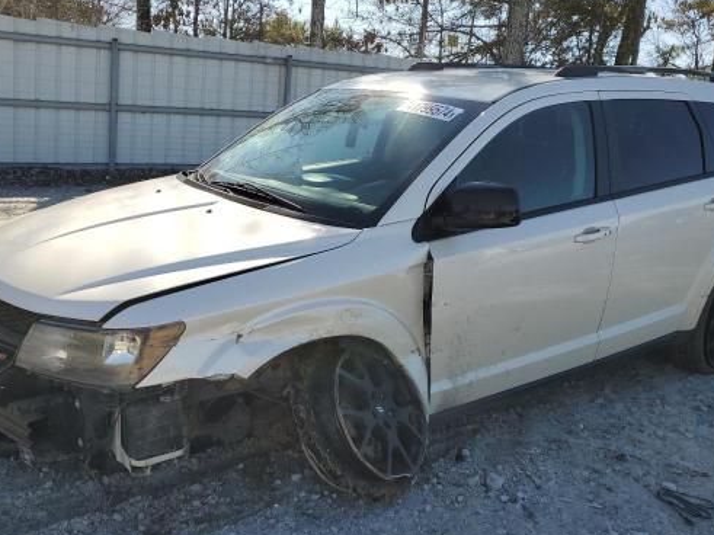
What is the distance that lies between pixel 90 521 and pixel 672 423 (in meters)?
3.19

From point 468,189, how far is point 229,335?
116cm

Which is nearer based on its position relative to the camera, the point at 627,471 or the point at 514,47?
the point at 627,471

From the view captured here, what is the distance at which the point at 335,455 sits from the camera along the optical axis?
136 inches

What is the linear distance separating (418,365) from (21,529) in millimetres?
1699

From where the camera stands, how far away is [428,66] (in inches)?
206

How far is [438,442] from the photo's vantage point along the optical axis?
4.25 meters

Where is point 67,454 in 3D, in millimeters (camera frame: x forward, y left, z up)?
(3179, 1079, -697)

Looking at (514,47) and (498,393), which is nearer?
(498,393)

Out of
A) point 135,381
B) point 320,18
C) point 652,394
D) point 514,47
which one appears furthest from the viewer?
point 320,18

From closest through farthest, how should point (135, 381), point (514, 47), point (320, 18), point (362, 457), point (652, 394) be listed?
point (135, 381), point (362, 457), point (652, 394), point (514, 47), point (320, 18)

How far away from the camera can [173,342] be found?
9.75ft

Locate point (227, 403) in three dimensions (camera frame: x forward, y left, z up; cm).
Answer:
(339, 51, -54)

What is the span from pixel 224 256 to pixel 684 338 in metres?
3.24

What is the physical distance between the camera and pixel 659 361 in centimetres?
574

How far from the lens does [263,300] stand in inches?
124

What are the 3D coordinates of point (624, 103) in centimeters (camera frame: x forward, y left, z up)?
(468, -145, 89)

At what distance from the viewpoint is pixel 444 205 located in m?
3.62

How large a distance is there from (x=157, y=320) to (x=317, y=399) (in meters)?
0.81

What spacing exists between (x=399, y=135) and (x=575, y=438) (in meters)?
1.85

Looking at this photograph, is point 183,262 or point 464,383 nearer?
point 183,262

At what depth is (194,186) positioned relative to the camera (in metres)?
4.33

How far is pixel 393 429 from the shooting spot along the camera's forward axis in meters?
3.60
